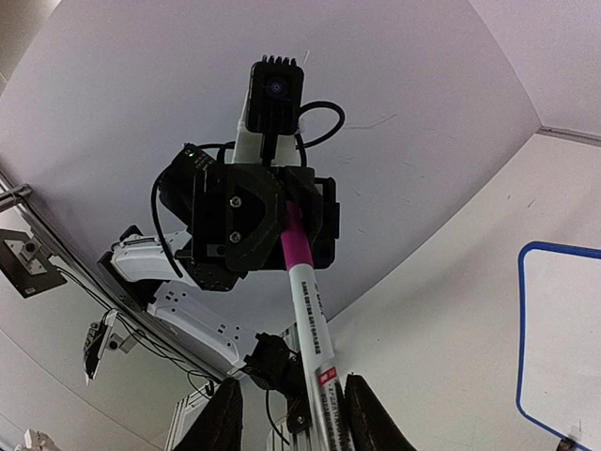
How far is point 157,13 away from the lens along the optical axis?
1.655 feet

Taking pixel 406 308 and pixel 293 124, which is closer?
pixel 293 124

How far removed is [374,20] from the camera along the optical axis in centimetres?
53.7

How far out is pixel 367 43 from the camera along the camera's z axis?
554mm

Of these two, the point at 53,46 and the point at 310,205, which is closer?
the point at 310,205

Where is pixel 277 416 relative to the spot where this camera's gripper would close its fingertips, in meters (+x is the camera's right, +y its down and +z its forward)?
(-0.035, 0.334, 0.482)

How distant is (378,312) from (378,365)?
0.431 ft

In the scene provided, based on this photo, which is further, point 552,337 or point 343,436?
point 552,337

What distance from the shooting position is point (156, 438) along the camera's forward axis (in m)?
1.41

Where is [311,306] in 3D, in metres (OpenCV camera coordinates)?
(0.006, 0.028, 0.109)

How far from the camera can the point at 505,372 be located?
1.081ft

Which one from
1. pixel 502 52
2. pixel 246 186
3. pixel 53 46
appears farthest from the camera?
pixel 502 52

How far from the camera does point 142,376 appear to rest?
1.24 m

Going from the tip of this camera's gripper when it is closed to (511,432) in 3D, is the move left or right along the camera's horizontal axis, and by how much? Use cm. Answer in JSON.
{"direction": "right", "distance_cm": 25.3}

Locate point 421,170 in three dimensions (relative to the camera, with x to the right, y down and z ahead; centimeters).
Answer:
(27.1, -11.8, 64.5)

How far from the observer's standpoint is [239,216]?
19.5 cm

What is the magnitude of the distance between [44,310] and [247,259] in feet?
4.77

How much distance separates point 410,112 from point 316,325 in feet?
2.00

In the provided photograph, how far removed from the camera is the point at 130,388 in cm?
126.7

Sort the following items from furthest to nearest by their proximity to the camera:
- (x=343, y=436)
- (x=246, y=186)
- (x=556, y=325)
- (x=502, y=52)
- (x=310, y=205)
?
(x=502, y=52) > (x=556, y=325) > (x=246, y=186) > (x=310, y=205) > (x=343, y=436)

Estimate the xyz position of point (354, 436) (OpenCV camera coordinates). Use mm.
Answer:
(17, 60, 78)

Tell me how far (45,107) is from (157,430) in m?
1.60

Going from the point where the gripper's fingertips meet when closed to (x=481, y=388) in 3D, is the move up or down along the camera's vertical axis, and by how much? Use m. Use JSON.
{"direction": "down", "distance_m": 0.165}

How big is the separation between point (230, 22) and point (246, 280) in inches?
21.36

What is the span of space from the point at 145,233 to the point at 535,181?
0.82 m

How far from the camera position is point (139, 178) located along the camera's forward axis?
2.029 ft

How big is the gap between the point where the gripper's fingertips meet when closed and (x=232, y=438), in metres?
0.03
